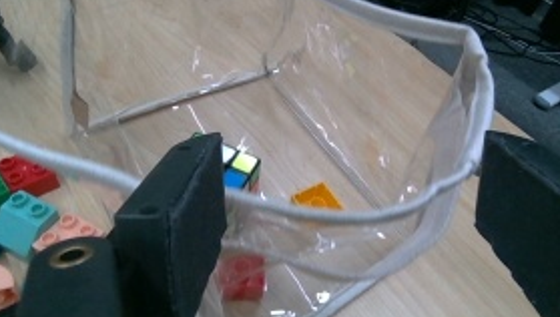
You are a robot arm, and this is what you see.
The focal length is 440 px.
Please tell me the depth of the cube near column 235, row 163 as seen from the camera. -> ~0.318 m
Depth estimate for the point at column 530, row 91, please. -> ~1.640 m
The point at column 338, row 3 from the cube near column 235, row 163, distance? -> ~0.140 m
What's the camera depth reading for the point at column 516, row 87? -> ~1.648 m
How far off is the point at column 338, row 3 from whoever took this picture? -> ~0.226 m
